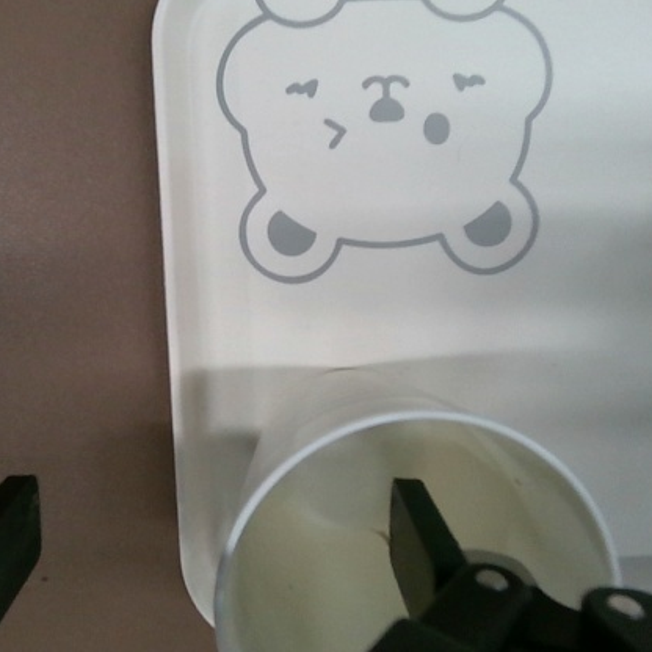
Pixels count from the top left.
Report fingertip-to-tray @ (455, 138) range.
Distance from the fingertips to the tray: 0.133 meters.
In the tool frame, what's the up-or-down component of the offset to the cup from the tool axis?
The TCP, moving up or down in the tool frame to center on the cup, needs to go 0.027 meters down.
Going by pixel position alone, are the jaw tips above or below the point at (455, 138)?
The jaw tips appear below the point at (455, 138) in the picture.
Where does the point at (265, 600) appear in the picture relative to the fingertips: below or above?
In the picture, the point at (265, 600) is below the fingertips.
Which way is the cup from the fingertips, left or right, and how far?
Seen from the wrist camera, the cup is offset from the fingertips by 0.026 meters to the right.
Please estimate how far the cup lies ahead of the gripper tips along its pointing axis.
The cup lies ahead of the gripper tips, along the gripper axis, by 0.014 meters.
